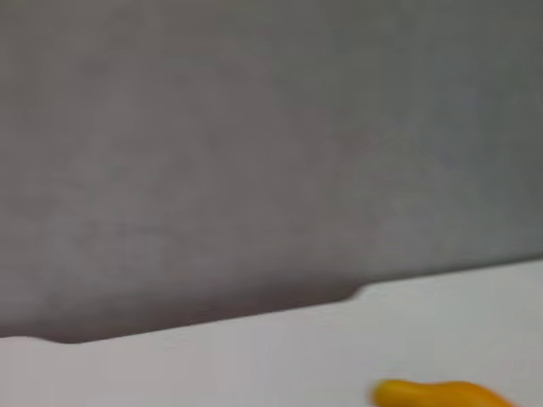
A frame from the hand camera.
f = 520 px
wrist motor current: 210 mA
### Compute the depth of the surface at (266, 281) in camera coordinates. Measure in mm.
627

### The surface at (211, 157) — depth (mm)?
524

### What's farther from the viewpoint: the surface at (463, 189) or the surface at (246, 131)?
surface at (463, 189)

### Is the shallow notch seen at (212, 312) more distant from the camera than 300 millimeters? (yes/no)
Yes.

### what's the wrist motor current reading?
210 mA

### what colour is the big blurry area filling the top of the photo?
it's a dull grey.

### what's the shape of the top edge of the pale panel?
it's a slanted edge with a long, shallow dip cut into it.

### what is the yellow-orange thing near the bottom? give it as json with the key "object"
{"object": "smooth yellow-orange thing with a rounded tip, can't tell exactly what it is"}

